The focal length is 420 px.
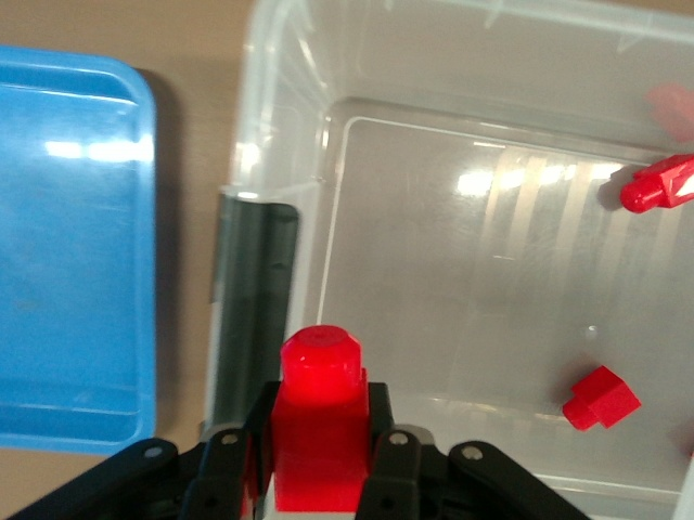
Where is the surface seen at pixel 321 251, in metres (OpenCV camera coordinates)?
(-0.025, -0.011, 0.359)

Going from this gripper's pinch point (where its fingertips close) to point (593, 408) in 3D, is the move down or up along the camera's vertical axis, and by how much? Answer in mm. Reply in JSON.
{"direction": "down", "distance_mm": 62}

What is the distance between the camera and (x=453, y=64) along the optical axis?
0.231 metres

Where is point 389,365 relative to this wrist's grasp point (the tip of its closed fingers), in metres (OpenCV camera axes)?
(0.046, 0.029, 0.214)

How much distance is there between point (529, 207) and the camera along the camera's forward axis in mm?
351

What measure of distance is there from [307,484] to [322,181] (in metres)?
0.254

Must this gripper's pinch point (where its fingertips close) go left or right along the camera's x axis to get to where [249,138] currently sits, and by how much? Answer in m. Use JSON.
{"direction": "left", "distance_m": 0.033}

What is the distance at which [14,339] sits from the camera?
37.2 cm

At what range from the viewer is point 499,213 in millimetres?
352

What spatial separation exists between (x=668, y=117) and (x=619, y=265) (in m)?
0.140

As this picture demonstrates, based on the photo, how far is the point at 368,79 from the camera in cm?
27.9

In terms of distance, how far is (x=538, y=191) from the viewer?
1.142 feet

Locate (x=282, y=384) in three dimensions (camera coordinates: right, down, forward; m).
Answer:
(-0.022, 0.039, 0.138)

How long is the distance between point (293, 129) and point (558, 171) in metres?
0.235

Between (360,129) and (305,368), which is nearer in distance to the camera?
(305,368)

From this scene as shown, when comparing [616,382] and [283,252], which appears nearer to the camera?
[283,252]

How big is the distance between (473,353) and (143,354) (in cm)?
28.5

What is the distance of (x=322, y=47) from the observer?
0.219 metres

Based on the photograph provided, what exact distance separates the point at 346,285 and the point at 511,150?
176 millimetres

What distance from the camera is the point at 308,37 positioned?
0.196 m

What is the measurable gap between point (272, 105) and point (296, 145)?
65mm

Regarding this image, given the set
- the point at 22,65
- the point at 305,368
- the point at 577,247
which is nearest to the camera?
the point at 305,368

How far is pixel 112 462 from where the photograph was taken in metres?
0.107

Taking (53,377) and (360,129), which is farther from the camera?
(53,377)

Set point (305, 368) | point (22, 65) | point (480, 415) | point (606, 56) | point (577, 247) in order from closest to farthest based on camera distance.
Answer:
point (305, 368) → point (606, 56) → point (22, 65) → point (577, 247) → point (480, 415)

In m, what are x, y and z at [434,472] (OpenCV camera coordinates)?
(0.022, 0.054, 0.109)

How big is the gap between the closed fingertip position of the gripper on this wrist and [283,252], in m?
0.076
